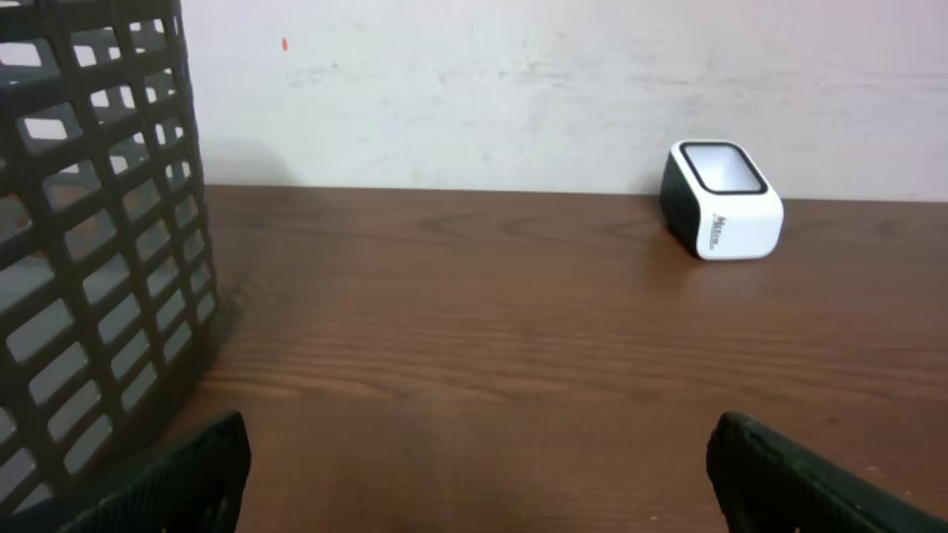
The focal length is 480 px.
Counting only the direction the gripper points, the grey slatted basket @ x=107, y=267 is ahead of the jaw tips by 12 cm.
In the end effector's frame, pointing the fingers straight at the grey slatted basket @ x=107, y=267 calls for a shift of 17 cm left and 2 cm down.
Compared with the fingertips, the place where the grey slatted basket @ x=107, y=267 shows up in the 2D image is higher.
